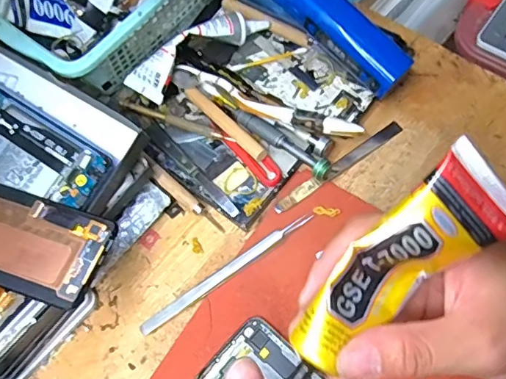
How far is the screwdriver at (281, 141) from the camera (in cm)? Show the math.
Edge pixels: (233, 110), (328, 173)
True size parallel to the image plane ≈ 9.5 cm
Apparent size = √((328 − 233)² + (173 − 110)²) = 114 px
Focal length ≈ 490 px
Distance = focal length × true size ÷ apparent size = 490 × 9.5 ÷ 114 = 40.8 cm
